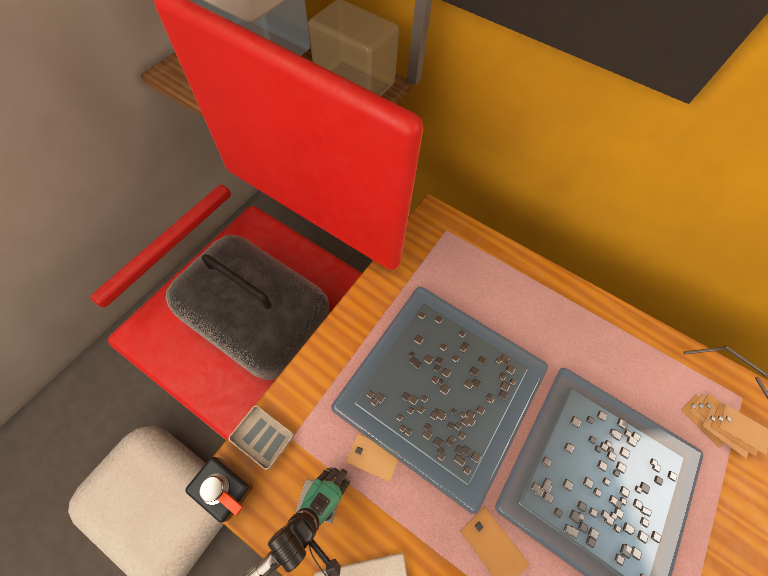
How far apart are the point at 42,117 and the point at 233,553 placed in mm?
1731

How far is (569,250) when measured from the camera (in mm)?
1826

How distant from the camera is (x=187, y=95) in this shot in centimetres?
139.9

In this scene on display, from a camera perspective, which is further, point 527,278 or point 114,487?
point 114,487

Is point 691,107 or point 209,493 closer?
point 209,493

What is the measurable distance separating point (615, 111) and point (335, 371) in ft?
4.002

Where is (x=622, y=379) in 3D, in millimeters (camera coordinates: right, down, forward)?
(729, 280, 1189)

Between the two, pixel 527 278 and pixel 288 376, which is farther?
pixel 527 278

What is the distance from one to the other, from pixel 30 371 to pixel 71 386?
173 millimetres

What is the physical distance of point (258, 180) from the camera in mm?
1339

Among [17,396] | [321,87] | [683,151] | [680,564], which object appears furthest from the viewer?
[17,396]

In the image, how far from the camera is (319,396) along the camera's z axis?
1.127m

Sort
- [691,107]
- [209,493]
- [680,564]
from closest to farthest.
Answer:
[209,493] → [680,564] → [691,107]

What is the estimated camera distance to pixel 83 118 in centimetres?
136.2

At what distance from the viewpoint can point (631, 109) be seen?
1.230 metres

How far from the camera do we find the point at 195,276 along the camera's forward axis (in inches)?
50.80

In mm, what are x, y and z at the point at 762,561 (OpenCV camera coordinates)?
(970, 701, 996)

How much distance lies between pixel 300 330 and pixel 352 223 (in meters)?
0.383

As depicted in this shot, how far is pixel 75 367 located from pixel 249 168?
1.416m

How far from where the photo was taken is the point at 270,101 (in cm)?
95.6

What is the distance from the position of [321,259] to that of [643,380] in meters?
1.195

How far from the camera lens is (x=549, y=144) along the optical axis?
1.481 meters

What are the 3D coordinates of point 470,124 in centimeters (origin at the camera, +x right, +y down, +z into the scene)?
(36.0, -68.0, 161.8)
